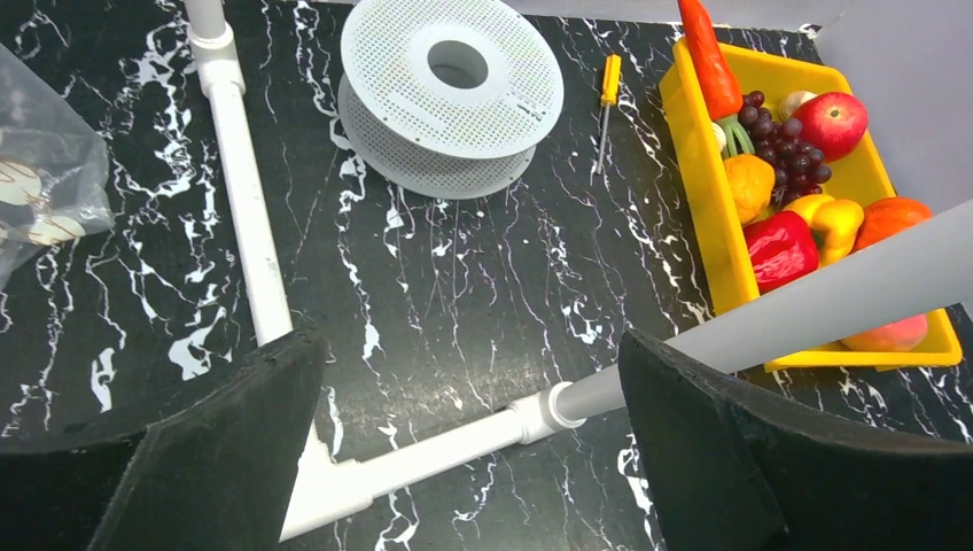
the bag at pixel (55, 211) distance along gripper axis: 6.4 inches
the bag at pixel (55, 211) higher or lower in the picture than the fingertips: higher
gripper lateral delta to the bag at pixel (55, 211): left: 11.0 inches
